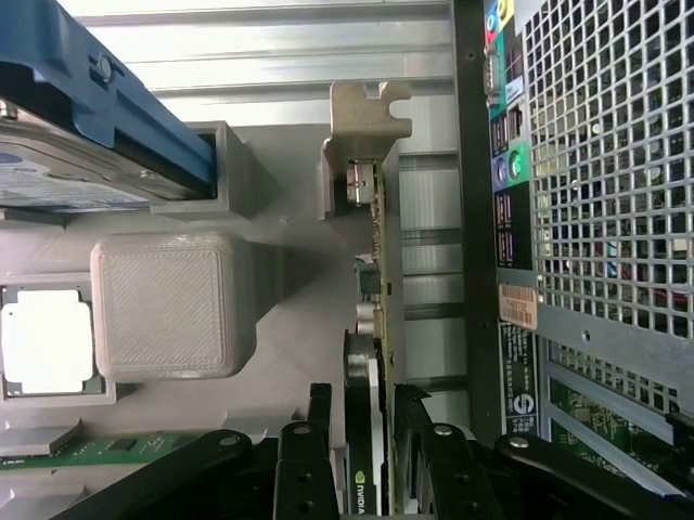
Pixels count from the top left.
Operator: From where this photo was taken, how far away is point (x=253, y=365), in mm?
Robot: 221 mm from the camera.
Operator: how far away is point (x=326, y=494) from the camera in this shot
Give it in mm.
Robot: Looks like 77 mm.
Operator: How far away from the viewer does point (x=548, y=103) sit, in mm?
Robot: It's roughly 155 mm from the lens.
Operator: How far away from the viewer does point (x=564, y=256) sit, in mm?
Robot: Approximately 151 mm.
